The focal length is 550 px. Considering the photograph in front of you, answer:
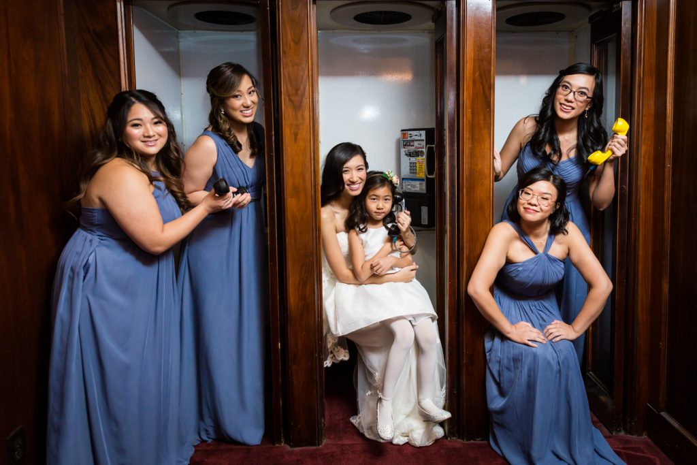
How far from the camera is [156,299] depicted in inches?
91.5

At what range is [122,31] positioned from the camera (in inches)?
99.5

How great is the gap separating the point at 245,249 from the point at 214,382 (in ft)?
2.16

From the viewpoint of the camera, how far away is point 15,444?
214 cm

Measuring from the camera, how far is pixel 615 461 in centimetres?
241

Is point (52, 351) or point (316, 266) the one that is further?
point (316, 266)

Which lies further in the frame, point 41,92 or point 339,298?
point 339,298

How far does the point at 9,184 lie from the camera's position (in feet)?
6.82

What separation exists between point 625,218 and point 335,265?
4.63ft

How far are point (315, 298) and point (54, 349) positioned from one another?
42.9 inches

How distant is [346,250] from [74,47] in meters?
1.59

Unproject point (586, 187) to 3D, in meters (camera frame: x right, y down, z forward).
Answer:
(1.23, -0.23, 2.86)

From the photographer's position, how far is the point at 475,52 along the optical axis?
2.46m

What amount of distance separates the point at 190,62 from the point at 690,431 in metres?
2.90

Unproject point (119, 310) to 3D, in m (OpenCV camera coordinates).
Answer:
(-0.91, 0.31, 2.20)

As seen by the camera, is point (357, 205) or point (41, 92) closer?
point (41, 92)

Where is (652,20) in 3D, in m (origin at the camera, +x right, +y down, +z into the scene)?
(1.37, -0.96, 2.48)

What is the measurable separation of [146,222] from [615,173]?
2.19m

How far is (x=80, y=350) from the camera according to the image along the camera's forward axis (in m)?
2.15

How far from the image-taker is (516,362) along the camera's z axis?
8.16 feet

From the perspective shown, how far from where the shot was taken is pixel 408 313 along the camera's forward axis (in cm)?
259
